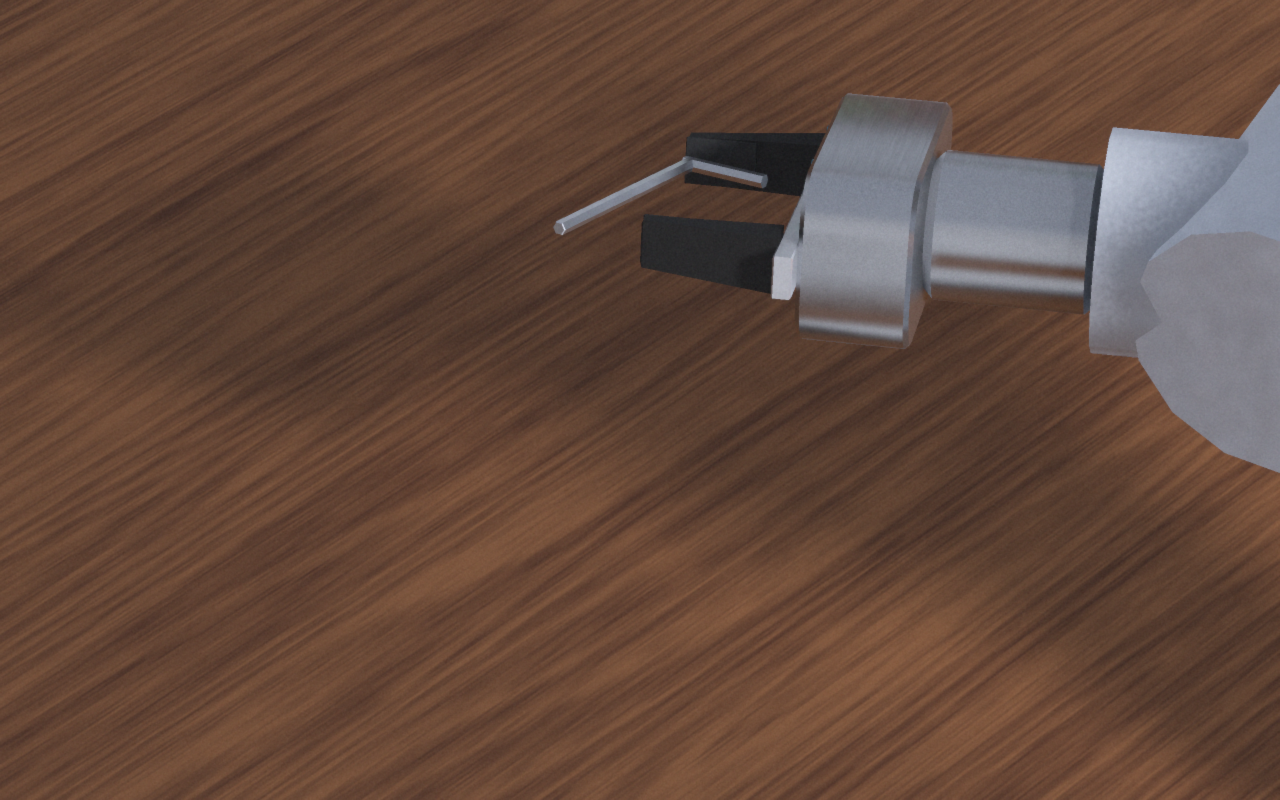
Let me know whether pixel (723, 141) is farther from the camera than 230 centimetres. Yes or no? no
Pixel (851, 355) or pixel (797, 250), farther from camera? pixel (851, 355)
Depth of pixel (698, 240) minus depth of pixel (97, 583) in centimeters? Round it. approximately -24 centimetres
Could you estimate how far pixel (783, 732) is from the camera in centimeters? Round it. approximately 153 centimetres
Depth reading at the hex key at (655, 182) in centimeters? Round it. approximately 141 centimetres
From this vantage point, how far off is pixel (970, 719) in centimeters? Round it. approximately 153 centimetres
